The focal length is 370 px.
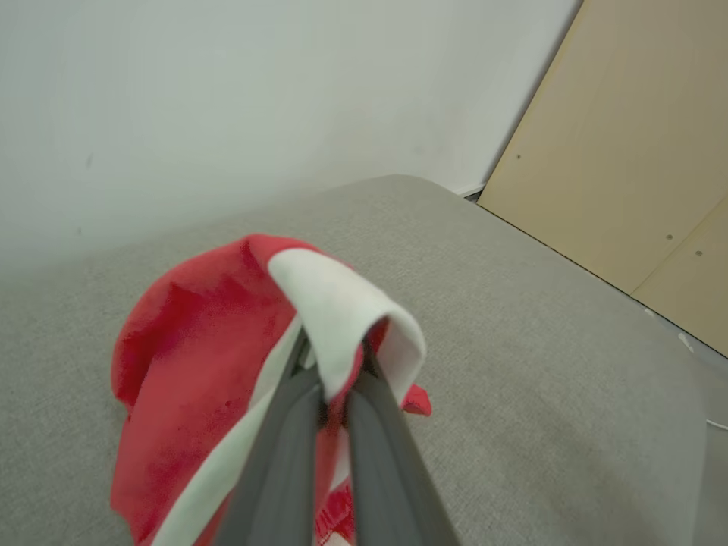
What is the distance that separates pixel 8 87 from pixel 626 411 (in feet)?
2.012

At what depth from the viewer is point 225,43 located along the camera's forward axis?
41.8 centimetres

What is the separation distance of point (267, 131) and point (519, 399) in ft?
1.523

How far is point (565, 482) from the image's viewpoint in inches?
10.37

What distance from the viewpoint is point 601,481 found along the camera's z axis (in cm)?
27.5

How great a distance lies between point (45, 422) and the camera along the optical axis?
0.189 meters

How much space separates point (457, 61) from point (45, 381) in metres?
0.840

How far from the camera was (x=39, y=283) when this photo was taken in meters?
0.272

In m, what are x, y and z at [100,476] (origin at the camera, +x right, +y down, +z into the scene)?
(-0.134, 0.105, 0.178)

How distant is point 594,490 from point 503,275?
23.6cm

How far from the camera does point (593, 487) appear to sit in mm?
268

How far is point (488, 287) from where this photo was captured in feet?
1.390

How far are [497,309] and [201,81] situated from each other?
16.67 inches

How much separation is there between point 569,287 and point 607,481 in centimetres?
25.1

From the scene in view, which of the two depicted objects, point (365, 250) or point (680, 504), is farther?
point (365, 250)

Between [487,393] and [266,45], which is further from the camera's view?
[266,45]

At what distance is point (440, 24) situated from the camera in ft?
2.177

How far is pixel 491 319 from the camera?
37.7cm

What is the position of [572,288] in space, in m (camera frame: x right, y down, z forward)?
(0.248, 0.018, 0.476)

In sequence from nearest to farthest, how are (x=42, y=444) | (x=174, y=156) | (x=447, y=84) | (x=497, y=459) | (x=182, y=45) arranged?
(x=42, y=444)
(x=497, y=459)
(x=182, y=45)
(x=174, y=156)
(x=447, y=84)

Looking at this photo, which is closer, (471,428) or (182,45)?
(471,428)

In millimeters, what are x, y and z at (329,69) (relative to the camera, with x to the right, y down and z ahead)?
(-52, -307, 551)

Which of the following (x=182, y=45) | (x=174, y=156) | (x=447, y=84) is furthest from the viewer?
(x=447, y=84)
